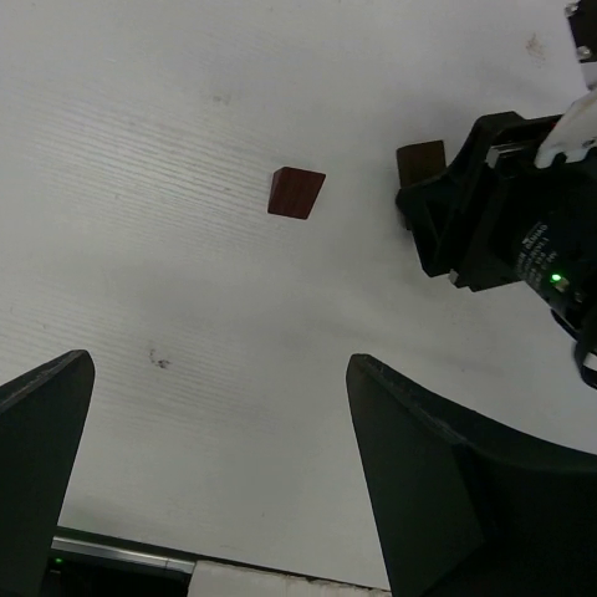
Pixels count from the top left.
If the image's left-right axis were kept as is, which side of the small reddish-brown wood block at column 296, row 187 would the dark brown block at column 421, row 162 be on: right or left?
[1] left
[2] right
[2] right
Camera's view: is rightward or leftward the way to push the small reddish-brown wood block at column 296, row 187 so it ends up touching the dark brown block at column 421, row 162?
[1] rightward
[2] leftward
[1] rightward
